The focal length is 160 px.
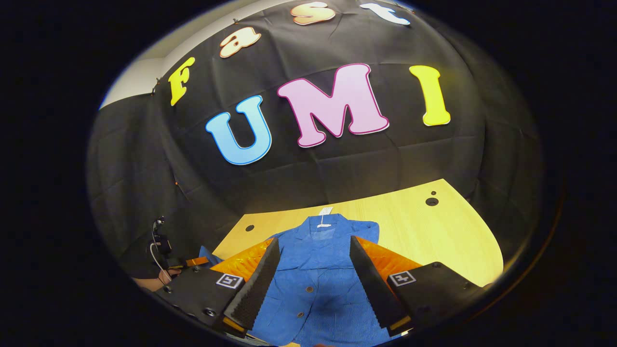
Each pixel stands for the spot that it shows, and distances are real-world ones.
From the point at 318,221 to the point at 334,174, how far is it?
0.233 m

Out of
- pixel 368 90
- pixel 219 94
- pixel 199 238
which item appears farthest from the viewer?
pixel 199 238

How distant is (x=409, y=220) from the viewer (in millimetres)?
447

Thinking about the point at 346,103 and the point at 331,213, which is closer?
the point at 346,103

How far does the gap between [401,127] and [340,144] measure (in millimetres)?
256

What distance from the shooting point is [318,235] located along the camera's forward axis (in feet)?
1.765

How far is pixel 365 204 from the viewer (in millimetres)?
636

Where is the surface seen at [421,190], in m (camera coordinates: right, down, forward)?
(0.496, 0.063, 0.568)

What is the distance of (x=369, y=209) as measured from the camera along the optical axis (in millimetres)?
592

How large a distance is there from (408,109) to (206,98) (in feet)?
2.910

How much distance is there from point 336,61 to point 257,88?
326 millimetres

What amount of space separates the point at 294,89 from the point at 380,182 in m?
0.554

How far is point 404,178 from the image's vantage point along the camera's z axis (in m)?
0.597

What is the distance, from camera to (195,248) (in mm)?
659

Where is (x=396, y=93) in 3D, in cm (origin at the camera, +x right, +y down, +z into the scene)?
(31.0, -34.6, 41.8)

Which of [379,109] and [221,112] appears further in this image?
[221,112]

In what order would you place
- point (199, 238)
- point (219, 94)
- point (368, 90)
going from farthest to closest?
point (199, 238), point (219, 94), point (368, 90)

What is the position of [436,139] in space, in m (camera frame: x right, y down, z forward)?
(0.525, -0.183, 0.473)

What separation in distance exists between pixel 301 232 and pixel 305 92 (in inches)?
23.97

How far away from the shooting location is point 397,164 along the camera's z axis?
1.869 ft

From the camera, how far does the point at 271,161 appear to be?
0.659 meters

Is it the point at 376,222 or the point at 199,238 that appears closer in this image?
the point at 376,222

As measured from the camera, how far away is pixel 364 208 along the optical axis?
612 mm
